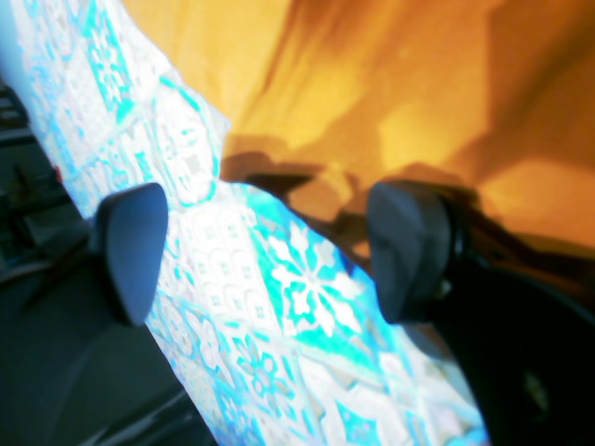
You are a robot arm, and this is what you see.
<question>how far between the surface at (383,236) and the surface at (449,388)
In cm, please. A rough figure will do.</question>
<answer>It's about 8 cm.</answer>
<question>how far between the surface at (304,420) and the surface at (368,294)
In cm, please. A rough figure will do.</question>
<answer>It's about 14 cm.</answer>
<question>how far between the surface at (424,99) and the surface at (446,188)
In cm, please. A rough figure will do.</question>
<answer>It's about 3 cm.</answer>
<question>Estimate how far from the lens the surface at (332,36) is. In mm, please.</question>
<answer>Depth: 113 mm.</answer>
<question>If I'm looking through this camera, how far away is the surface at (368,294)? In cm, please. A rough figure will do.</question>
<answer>Approximately 15 cm.</answer>
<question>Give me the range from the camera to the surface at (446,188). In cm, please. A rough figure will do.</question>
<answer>Its depth is about 10 cm.</answer>
